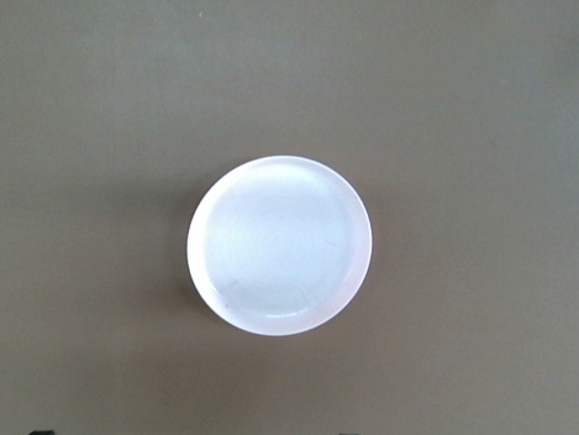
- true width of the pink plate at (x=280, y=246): 0.187 meters.
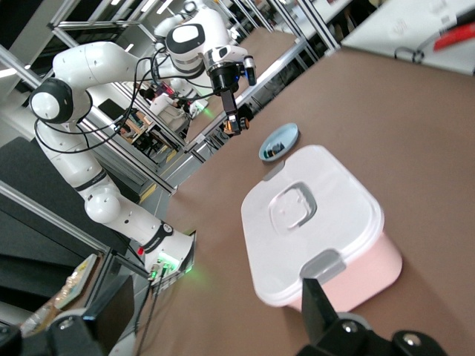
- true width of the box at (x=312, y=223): 0.237 meters.
